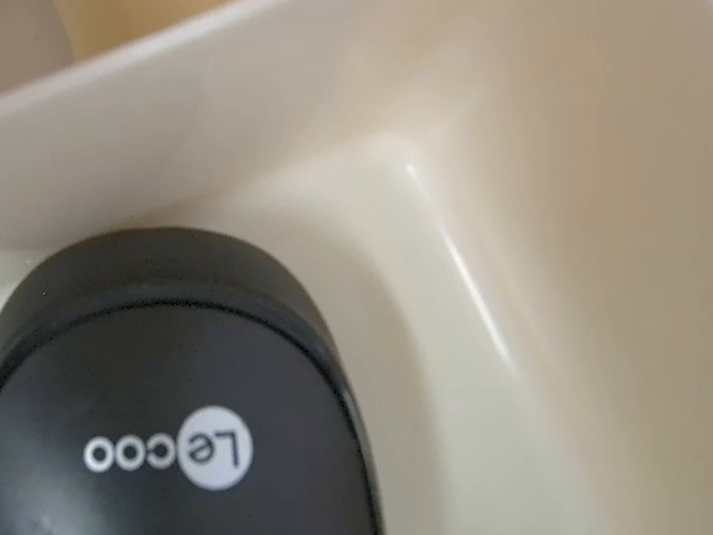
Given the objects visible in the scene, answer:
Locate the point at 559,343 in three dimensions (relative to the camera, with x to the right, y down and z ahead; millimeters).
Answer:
(32, 12, 129)

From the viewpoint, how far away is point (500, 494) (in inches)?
4.86

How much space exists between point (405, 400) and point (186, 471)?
0.06m

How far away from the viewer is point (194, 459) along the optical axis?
2.93 inches

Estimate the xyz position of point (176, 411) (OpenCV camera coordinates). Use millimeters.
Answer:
(-21, 16, 75)

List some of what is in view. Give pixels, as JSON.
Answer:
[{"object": "black mouse", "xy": [159, 362]}]

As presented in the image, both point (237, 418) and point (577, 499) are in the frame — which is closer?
point (237, 418)

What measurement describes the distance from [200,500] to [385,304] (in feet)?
0.19

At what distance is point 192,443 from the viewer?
7.5 cm

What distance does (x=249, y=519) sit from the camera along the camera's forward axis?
2.97 inches

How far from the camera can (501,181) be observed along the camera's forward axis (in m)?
0.13

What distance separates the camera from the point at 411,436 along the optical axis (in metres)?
0.12

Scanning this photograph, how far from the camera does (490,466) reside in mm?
124

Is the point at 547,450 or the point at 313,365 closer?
the point at 313,365

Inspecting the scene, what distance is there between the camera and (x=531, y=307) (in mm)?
130

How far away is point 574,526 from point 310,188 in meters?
0.07
